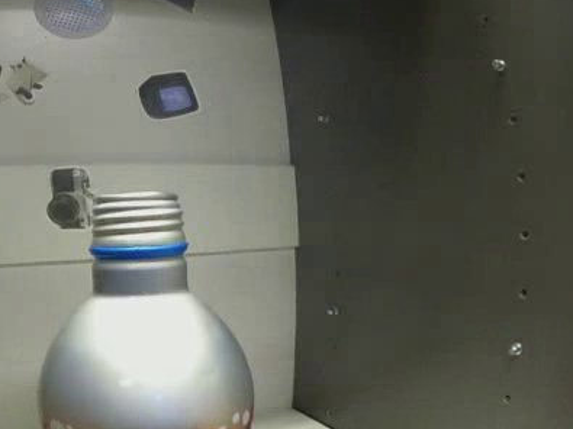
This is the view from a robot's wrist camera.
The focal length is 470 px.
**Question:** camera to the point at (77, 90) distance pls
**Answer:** 12.5 in

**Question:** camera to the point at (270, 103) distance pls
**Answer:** 16.0 in

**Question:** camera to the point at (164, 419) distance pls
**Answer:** 3.8 in

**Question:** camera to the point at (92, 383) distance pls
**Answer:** 3.8 in

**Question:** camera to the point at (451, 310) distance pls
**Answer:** 10.2 in

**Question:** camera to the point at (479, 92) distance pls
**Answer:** 9.3 in

